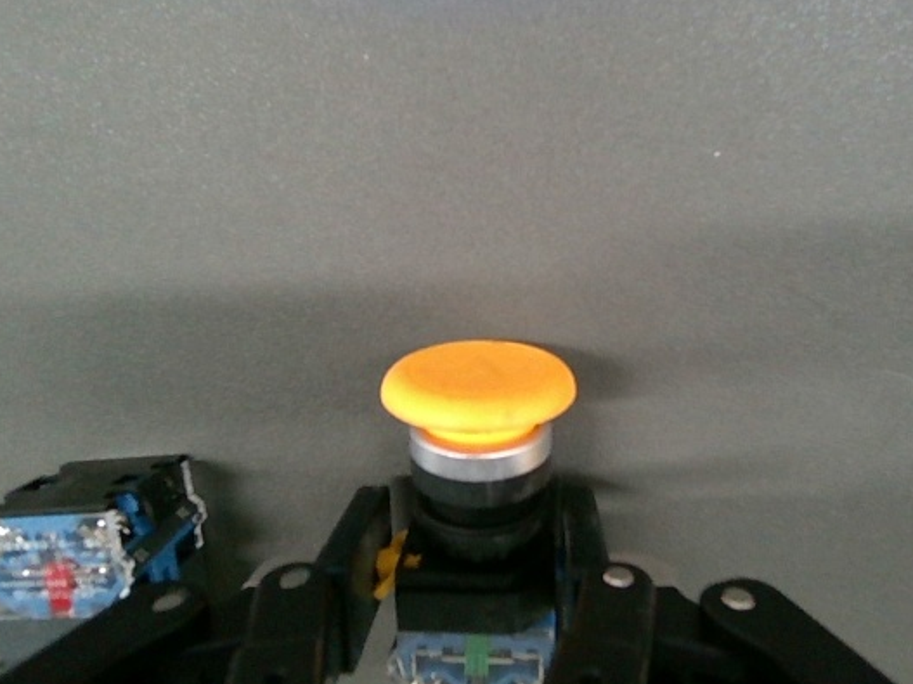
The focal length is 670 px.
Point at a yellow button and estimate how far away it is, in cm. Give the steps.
Pixel: (477, 393)
Opposite edges: (382, 395), (574, 395)
Size in the image = 574 - 382 = 192 px
True size ~ 3.9 cm
Distance from the camera = focal length * true size / size in the image = 670 * 3.9 / 192 = 13.6 cm
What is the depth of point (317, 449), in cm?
16.4
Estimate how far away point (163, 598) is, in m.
0.11
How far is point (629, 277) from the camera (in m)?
0.15
